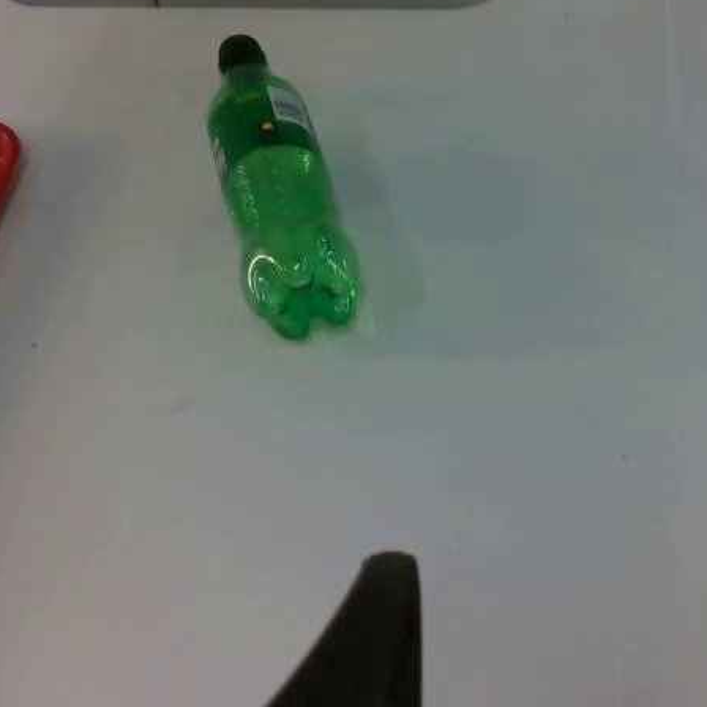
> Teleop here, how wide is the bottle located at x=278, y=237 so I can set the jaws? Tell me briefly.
Probably around 5.7 cm.
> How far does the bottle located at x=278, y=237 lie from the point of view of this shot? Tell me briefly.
48.9 cm from the camera.
